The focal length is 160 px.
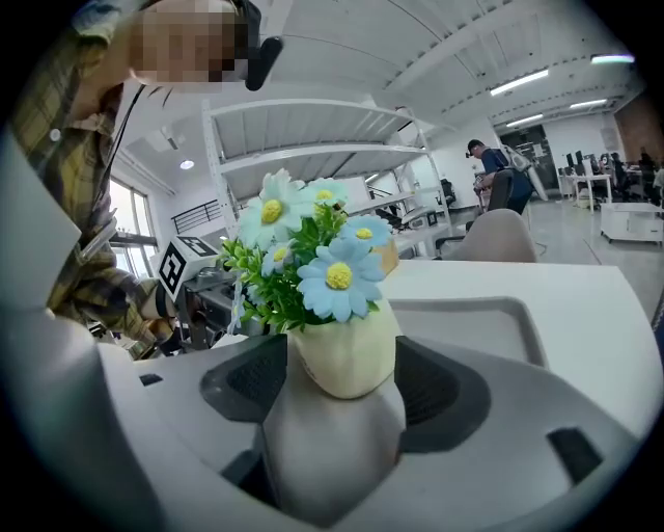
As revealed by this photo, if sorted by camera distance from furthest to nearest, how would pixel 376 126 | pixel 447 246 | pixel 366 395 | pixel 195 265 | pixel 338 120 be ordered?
pixel 376 126 → pixel 338 120 → pixel 447 246 → pixel 195 265 → pixel 366 395

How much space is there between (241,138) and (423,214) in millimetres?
1828

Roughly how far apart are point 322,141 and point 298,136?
32.3cm

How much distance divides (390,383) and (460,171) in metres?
5.937

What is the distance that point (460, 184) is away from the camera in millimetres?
3848

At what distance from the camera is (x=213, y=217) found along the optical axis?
5532 mm

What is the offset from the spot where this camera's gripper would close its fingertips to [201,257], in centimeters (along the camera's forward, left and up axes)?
(6.3, 16.9, 5.8)

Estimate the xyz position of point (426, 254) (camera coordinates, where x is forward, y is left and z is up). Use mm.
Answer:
(2089, -1332, 100)

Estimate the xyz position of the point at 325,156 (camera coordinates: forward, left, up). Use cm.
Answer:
(97.2, 7.0, 72.8)

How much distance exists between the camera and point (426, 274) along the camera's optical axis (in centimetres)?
32.5

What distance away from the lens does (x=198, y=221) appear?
526.8 centimetres

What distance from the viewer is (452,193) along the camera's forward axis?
4.093 metres

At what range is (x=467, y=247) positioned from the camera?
2.196ft

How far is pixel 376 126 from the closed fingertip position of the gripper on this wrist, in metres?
2.028

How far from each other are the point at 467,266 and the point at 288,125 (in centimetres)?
148.9

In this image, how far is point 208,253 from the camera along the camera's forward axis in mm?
192

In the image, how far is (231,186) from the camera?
88.0 centimetres

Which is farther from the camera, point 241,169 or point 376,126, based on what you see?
point 376,126

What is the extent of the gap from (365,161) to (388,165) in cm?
50.4

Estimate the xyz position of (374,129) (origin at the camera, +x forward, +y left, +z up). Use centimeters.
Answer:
(143.1, -43.5, 147.9)

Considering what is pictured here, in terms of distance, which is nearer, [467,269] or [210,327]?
[210,327]

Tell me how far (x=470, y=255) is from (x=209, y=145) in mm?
1505

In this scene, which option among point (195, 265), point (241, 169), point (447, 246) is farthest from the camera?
point (447, 246)

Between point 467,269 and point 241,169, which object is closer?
point 467,269

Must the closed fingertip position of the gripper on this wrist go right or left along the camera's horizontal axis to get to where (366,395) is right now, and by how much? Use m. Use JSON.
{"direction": "right", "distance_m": 0.036}

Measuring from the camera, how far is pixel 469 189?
144.54 inches

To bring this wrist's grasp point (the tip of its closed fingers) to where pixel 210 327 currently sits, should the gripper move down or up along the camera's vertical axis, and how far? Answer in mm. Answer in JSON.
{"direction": "down", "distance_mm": 35}
